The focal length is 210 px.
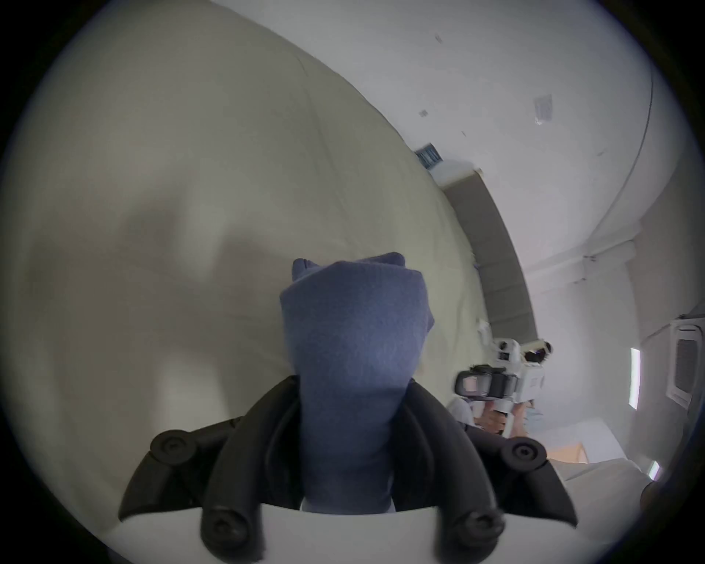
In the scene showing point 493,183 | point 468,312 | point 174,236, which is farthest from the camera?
point 493,183

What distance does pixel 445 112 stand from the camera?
2.599ft

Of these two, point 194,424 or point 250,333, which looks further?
point 250,333

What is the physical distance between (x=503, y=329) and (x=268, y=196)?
1218mm

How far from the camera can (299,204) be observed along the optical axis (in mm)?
209

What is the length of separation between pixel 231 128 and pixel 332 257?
0.19m

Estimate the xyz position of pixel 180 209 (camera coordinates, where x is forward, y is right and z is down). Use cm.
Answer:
(11.3, -12.7, -5.4)

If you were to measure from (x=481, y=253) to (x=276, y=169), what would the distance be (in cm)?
121.6

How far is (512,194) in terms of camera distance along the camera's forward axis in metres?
1.45

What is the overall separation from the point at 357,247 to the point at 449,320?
0.39m

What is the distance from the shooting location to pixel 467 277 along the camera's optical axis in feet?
2.91

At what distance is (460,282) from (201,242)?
0.81 metres

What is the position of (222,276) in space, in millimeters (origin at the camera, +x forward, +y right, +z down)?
(132, -94, -5)

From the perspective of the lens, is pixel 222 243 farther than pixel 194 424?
Yes

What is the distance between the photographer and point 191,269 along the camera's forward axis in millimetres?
115

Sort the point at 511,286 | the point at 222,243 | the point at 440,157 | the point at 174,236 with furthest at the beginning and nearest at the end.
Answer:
the point at 440,157
the point at 511,286
the point at 222,243
the point at 174,236

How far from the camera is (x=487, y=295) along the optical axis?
101.9cm

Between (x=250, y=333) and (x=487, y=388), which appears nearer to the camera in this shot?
(x=250, y=333)

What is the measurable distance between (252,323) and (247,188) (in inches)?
4.79

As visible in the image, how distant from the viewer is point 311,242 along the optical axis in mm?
209

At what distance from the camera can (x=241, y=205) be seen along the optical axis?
0.15 metres

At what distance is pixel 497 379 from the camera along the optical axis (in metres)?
0.23

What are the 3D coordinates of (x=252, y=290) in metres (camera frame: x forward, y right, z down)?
(0.148, -0.077, 0.005)
